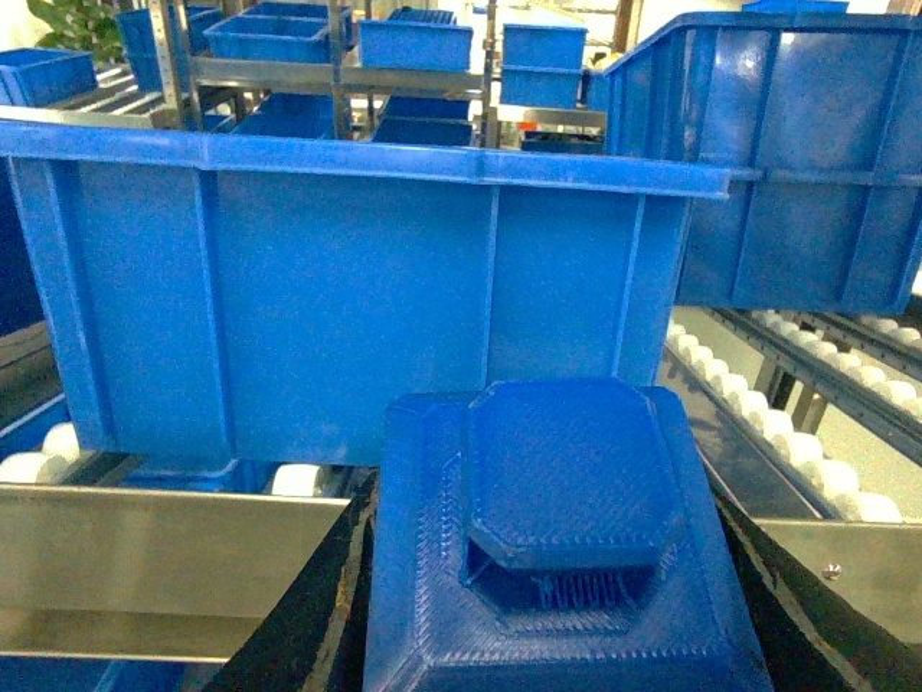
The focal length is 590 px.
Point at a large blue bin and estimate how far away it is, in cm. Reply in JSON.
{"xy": [267, 287], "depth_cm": 27.7}
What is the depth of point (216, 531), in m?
0.257
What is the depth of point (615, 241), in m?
0.276
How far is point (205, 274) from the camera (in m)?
0.271
